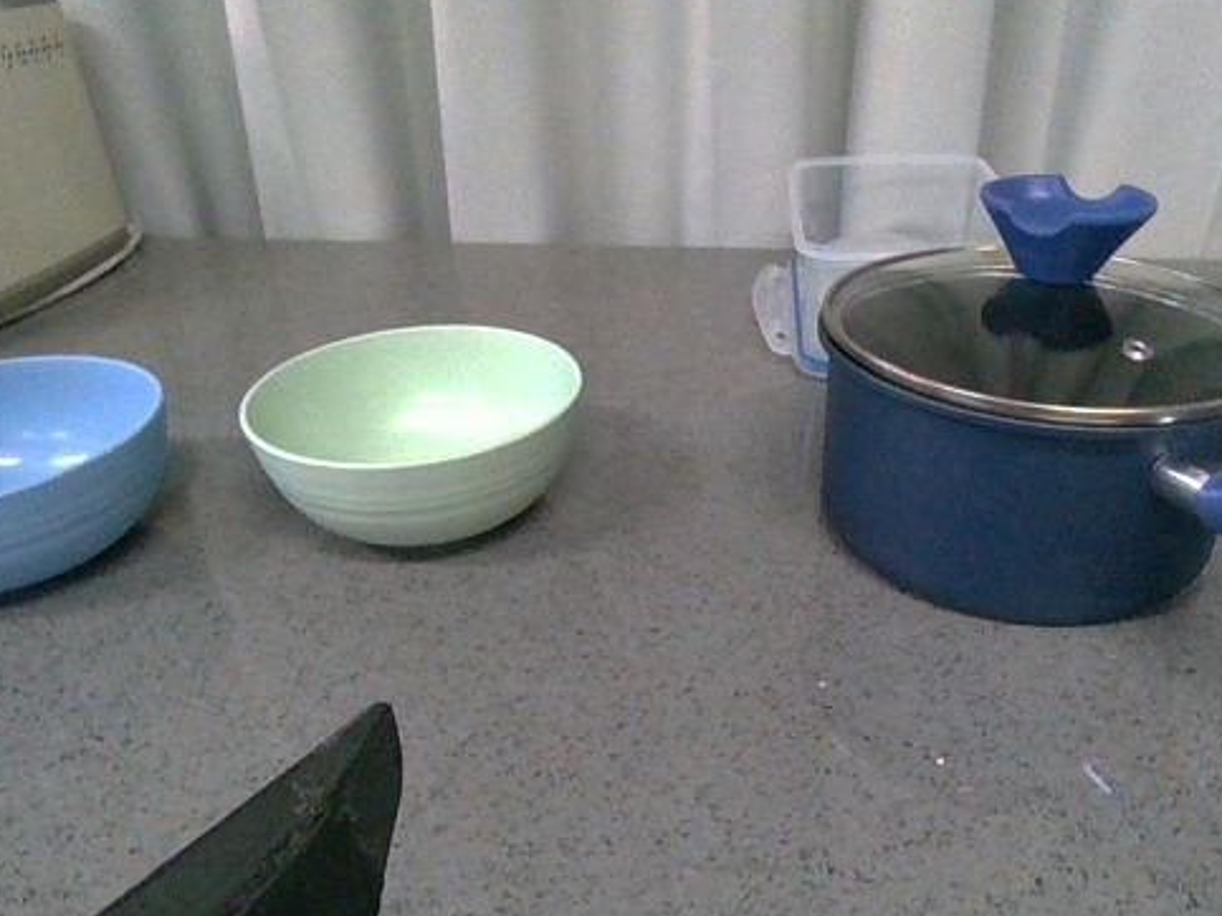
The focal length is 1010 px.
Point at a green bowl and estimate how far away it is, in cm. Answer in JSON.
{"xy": [403, 436], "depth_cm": 46.5}
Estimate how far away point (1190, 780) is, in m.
0.300
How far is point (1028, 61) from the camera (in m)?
0.705
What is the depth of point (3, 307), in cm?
62.6
